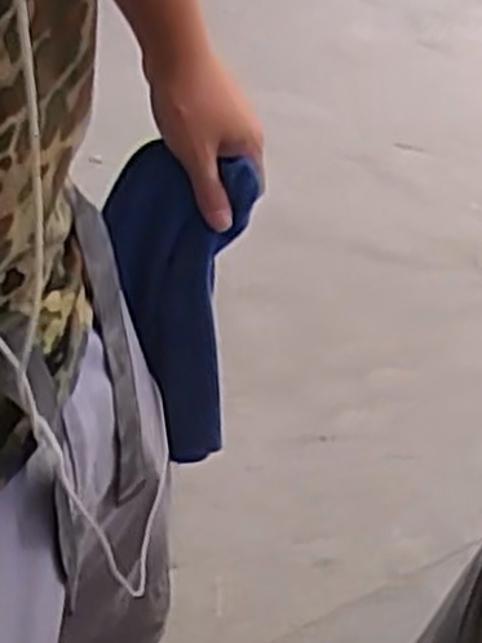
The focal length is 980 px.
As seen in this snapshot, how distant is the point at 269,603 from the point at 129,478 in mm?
815

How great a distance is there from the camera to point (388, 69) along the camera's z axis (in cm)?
285.5

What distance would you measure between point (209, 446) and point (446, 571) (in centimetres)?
65.9

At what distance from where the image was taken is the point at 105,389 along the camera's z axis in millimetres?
632

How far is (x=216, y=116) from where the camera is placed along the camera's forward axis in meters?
0.694

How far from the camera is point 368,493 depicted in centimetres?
152.6

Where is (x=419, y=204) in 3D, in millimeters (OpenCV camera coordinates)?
(403, -261, 2284)

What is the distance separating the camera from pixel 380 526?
1465 mm

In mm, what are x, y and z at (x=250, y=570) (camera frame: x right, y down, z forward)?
(14, 380, 1473)

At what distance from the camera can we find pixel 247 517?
153.8cm

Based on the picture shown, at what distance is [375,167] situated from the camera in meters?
2.475

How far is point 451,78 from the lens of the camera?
8.977ft

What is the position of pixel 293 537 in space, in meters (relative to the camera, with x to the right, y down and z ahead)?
(0.082, 0.335, 1.497)

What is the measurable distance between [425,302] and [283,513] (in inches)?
25.57

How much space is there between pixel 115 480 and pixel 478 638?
278 millimetres

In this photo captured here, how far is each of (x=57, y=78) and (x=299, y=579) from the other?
1.204 m

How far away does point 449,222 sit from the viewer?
2161mm

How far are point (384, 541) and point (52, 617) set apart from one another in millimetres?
941
